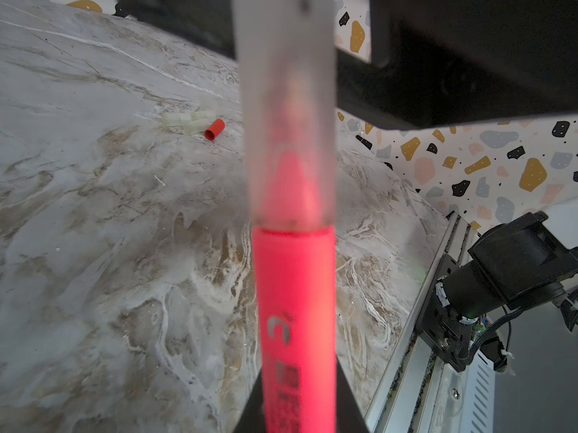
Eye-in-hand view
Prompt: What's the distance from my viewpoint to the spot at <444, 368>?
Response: 10.8 inches.

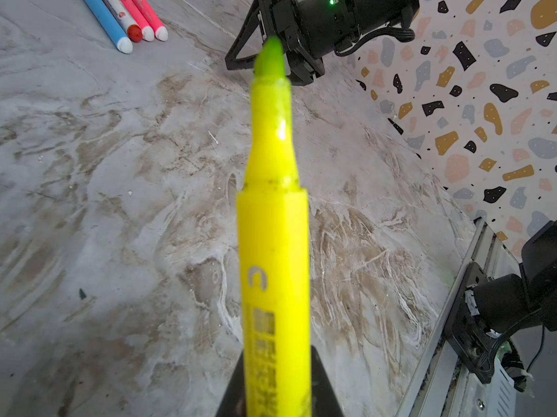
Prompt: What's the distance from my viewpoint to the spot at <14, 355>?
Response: 5.2 inches.

